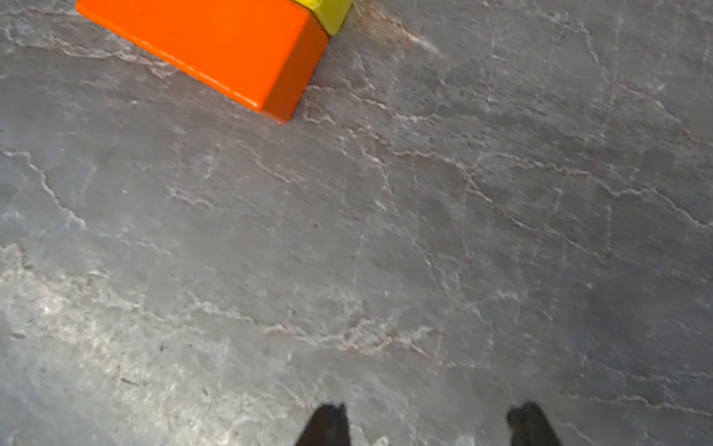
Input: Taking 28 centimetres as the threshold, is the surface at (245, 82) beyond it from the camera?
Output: Nope
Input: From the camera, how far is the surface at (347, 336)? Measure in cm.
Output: 18 centimetres
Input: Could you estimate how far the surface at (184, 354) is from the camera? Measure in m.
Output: 0.19 metres
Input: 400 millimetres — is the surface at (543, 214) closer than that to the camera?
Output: Yep
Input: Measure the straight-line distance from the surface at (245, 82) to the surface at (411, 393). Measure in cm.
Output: 10 centimetres
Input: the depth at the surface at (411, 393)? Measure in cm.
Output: 18 centimetres
